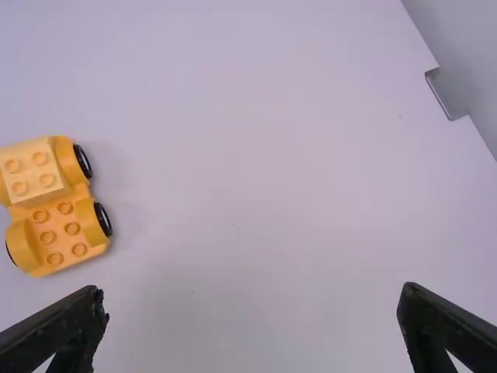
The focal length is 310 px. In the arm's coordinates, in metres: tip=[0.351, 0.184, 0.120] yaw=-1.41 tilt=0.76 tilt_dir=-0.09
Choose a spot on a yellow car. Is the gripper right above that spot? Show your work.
Yellow car: pixel (60, 228)
Where the gripper would land: (207, 286)
Gap right in the picture ≈ -0.104 m
Gap up in the picture ≈ 0.039 m
Picture right, in the arm's axes = (cos(yaw), sin(yaw)) = (cos(-1.41), sin(-1.41)) = (0.160, -0.987)
Picture up, in the arm's axes = (-sin(yaw), cos(yaw)) = (0.987, 0.160)
Move = gap right · picture right + gap up · picture up = -0.104 · (0.160, -0.987) + 0.039 · (0.987, 0.160) = (0.022, 0.109) m
Target = tip + move = (0.351, 0.184) + (0.022, 0.109) = (0.373, 0.293) m
Distance to move = √(0.022² + 0.109²) = 0.111 m
Lined up (within 0.02 m)? 0.111 ≥ 0.02, so no
